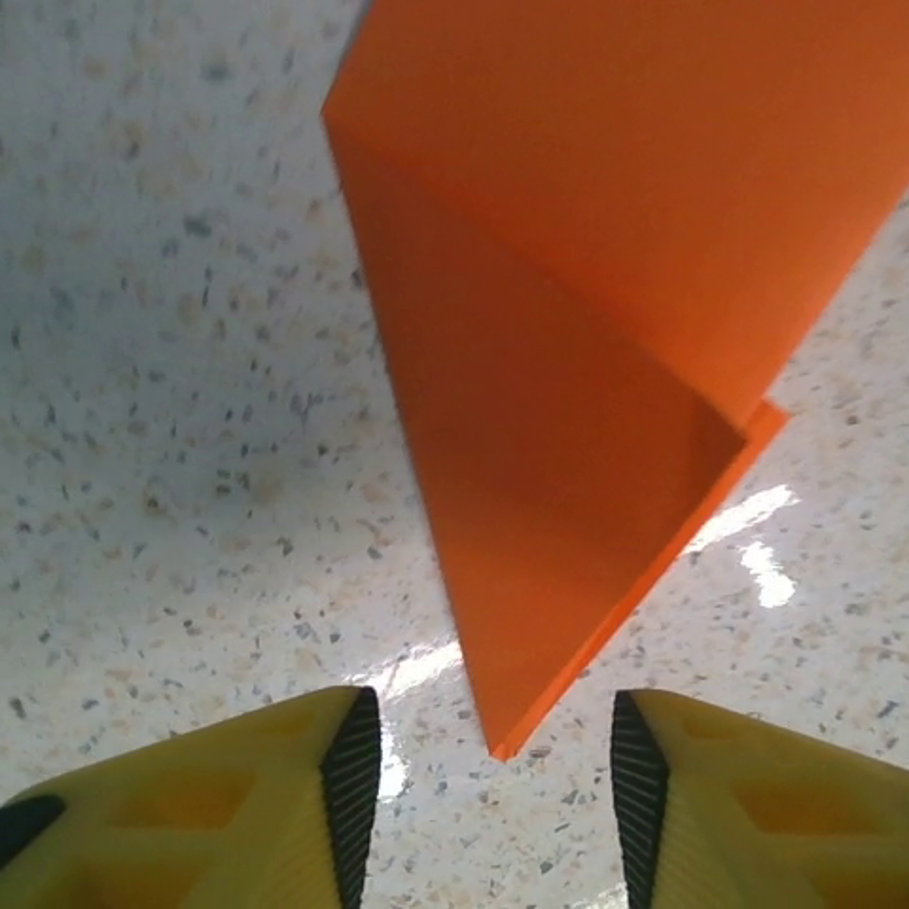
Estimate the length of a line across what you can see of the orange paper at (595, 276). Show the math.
Actual size ≈ 9.3 cm
Endpoints: (324, 113), (769, 381)
Apparent size = √((769 - 324)² + (381 - 113)²) = 519 px
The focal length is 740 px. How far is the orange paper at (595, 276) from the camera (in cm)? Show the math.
Depth = focal length × actual size / apparent size = 740 × 9.3 / 519 = 13.3 cm
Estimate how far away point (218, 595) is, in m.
0.143
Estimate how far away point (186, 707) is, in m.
0.146
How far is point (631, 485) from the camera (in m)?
0.128
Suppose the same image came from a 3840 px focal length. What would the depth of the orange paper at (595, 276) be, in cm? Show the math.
Depth = focal length × actual size / apparent size = 3840 × 9.3 / 519 = 68.8 cm
